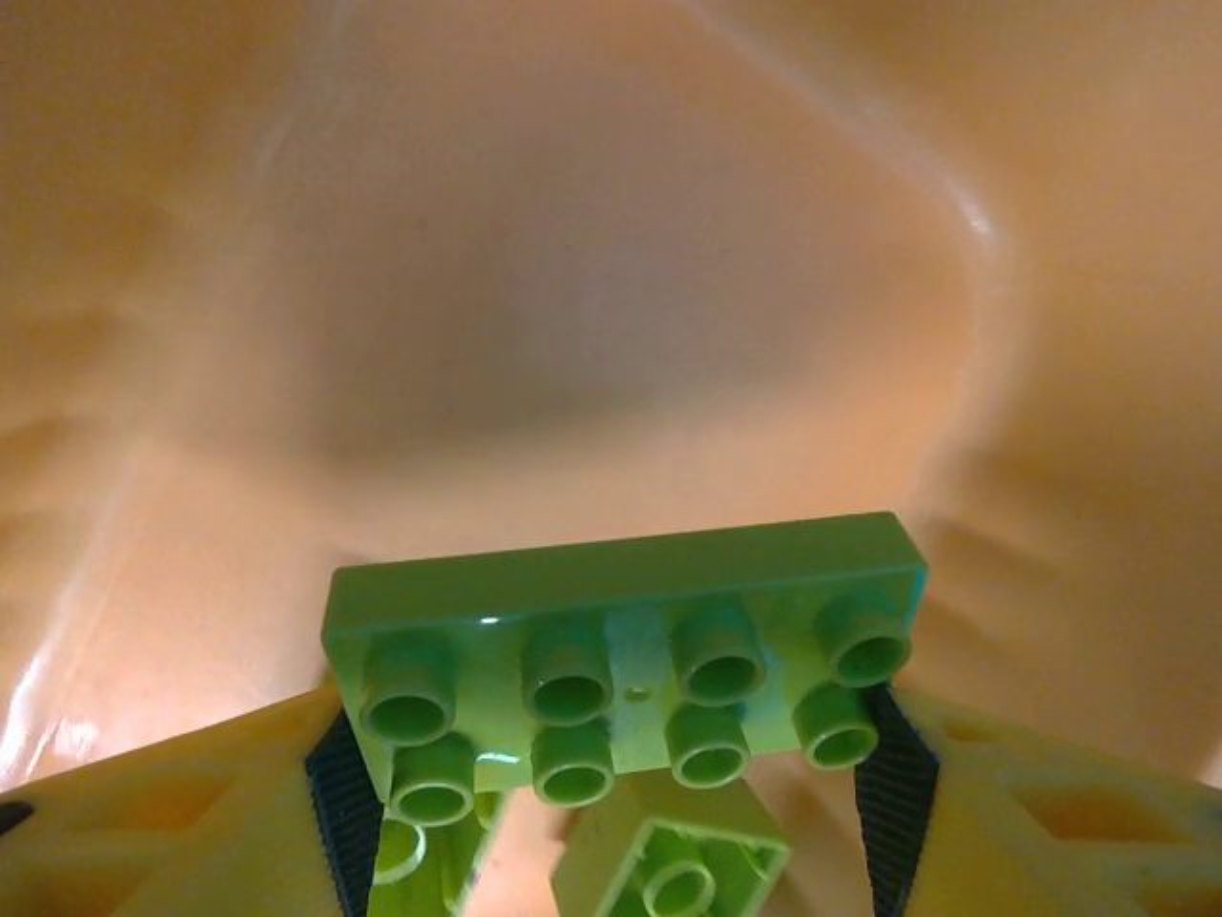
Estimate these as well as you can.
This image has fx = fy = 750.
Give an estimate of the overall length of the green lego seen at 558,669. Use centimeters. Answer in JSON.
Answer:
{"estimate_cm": 6.0}
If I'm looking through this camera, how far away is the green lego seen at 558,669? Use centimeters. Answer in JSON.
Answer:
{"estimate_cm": 7.3}
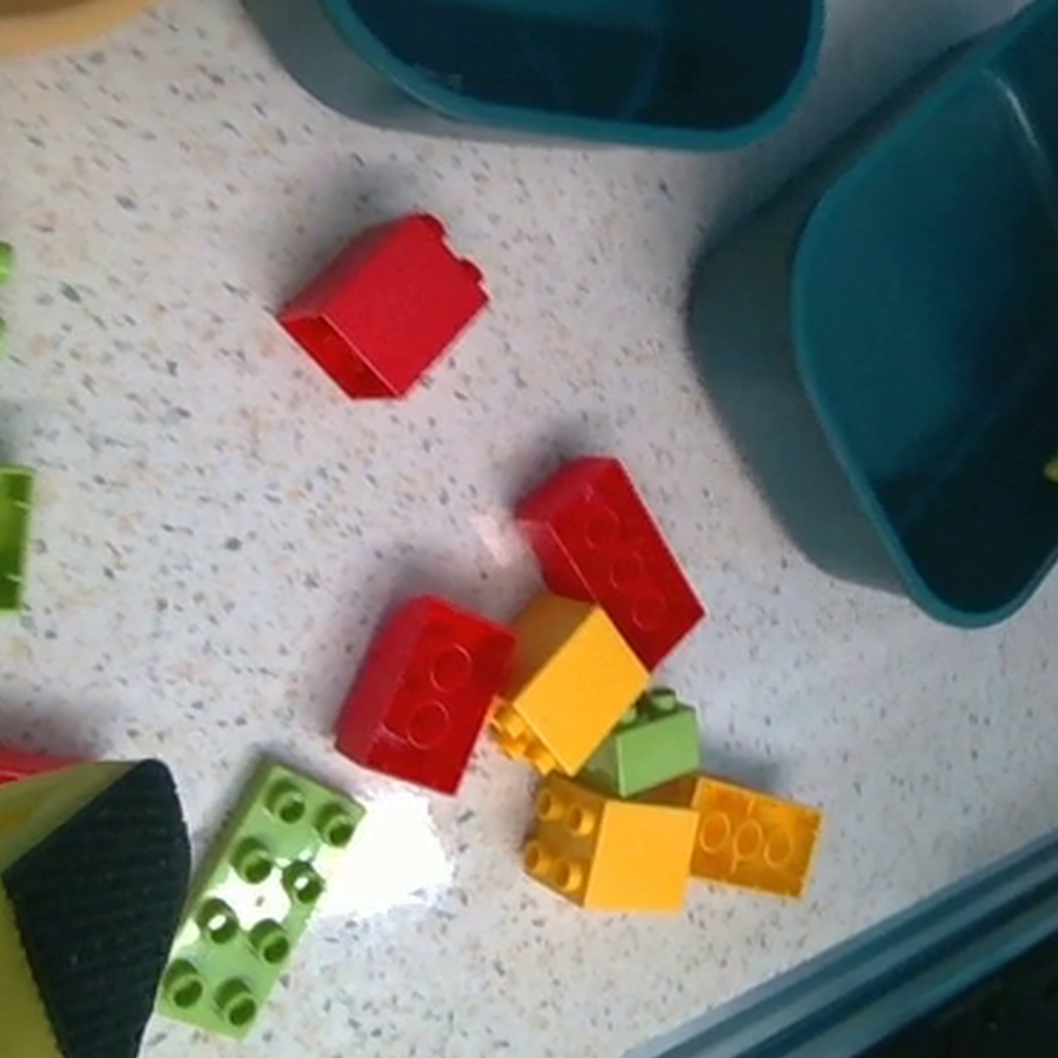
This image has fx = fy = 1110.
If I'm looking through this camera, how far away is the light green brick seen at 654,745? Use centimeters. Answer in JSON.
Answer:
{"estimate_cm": 33.4}
